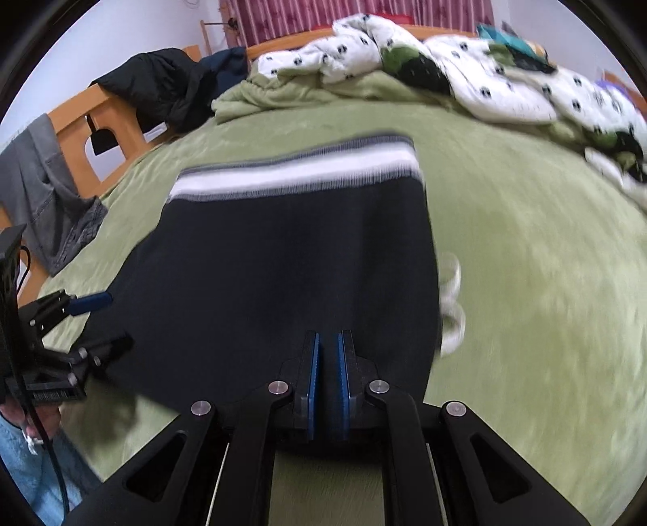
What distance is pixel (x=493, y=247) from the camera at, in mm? 200
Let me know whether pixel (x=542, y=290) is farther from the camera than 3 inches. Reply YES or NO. YES
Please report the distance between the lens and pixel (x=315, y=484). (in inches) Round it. 4
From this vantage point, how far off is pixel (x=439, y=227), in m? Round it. 0.22
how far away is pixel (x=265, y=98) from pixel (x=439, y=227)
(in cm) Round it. 68
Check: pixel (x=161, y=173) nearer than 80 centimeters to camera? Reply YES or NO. YES
